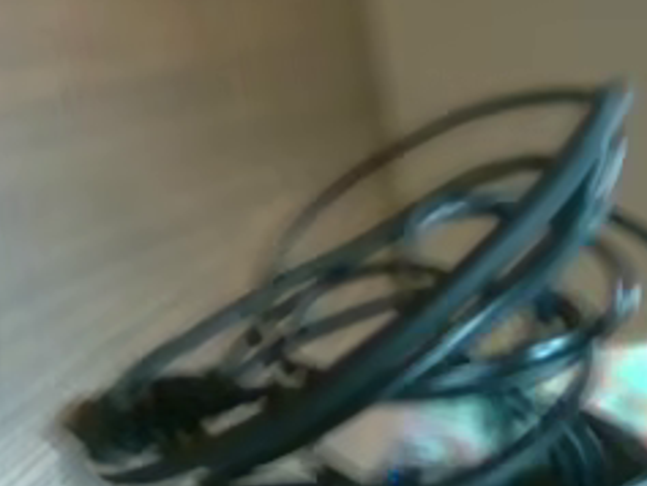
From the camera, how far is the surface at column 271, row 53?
0.65 m
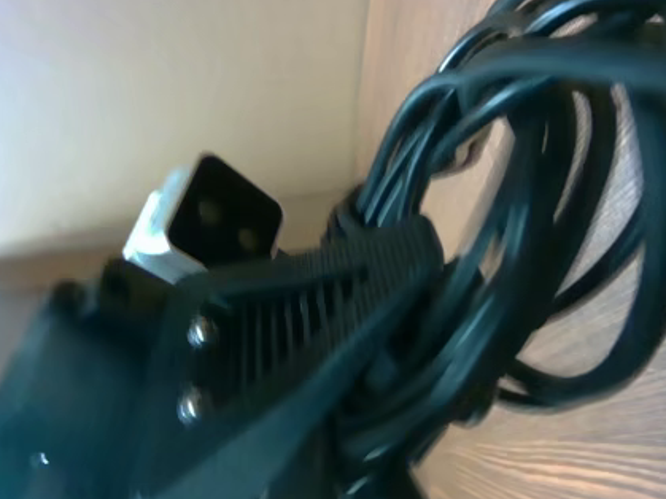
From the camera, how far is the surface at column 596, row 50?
0.08 m
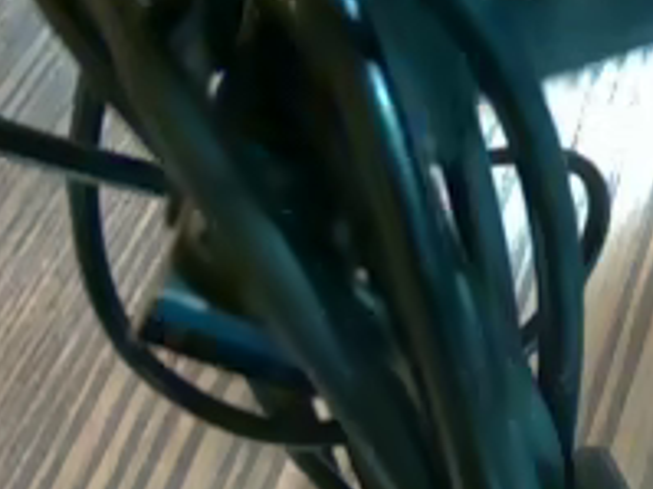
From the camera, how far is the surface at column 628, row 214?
0.28 m
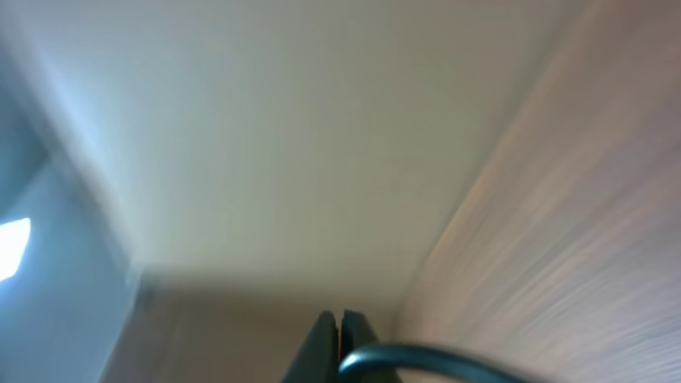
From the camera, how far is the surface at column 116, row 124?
0.68 m
